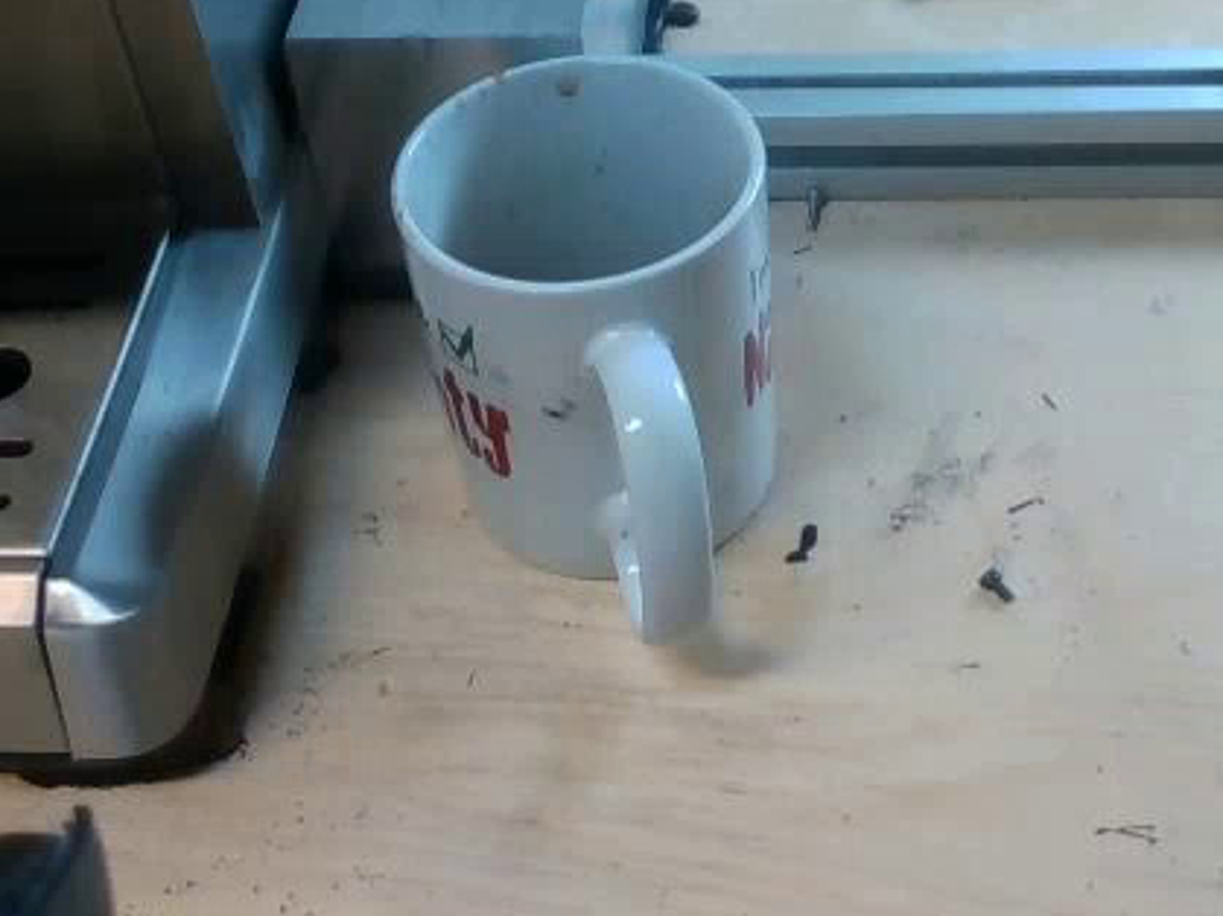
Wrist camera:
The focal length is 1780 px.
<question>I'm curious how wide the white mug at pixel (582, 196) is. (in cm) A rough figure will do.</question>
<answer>8 cm</answer>
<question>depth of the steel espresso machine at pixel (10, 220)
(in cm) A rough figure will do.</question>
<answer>46 cm</answer>
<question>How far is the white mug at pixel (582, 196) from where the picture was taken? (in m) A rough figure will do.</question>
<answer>0.44 m</answer>
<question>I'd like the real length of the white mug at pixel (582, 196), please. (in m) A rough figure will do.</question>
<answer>0.12 m</answer>
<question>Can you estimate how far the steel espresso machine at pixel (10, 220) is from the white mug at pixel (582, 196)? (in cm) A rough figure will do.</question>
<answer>15 cm</answer>
